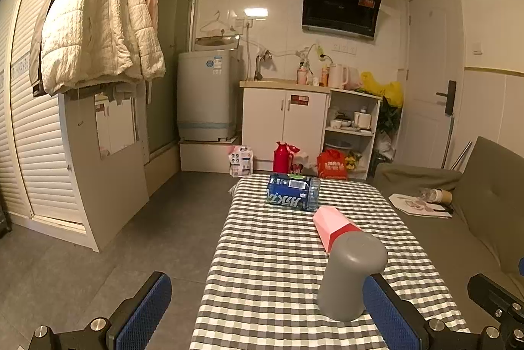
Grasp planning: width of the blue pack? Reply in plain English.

69 mm wide.

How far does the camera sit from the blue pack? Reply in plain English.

489 mm from the camera.

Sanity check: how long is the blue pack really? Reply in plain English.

108 mm or so.

